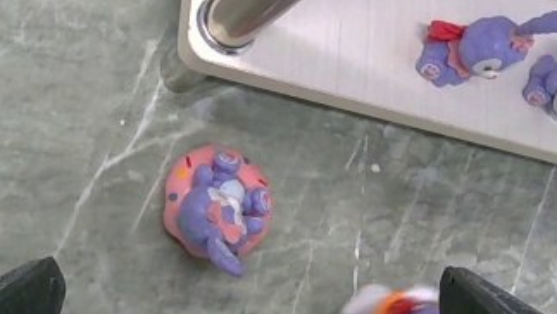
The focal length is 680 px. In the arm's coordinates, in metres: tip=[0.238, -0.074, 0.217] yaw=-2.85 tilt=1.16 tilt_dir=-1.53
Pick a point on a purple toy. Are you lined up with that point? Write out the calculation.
Purple toy: at (485, 47)
Where the gripper would land if lowered straight down: (50, 309)
Error right in the image ~ 0.180 m
Error up in the image ~ 0.133 m
Image right, in the arm's axes = (cos(yaw), sin(yaw)) = (cos(-2.85), sin(-2.85)) = (-0.958, -0.287)
Image up, in the arm's axes = (-sin(yaw), cos(yaw)) = (0.287, -0.958)
Move = error right * image right + error up * image up = 0.180 * (-0.958, -0.287) + 0.133 * (0.287, -0.958) = (-0.134, -0.179) m
Goal = tip + move = (0.238, -0.074) + (-0.134, -0.179) = (0.104, -0.253) m
Distance to move = sqrt((-0.134)**2 + (-0.179)**2) = 0.224 m
Lined up (within 0.02 m)? 0.224 >= 0.02, so no
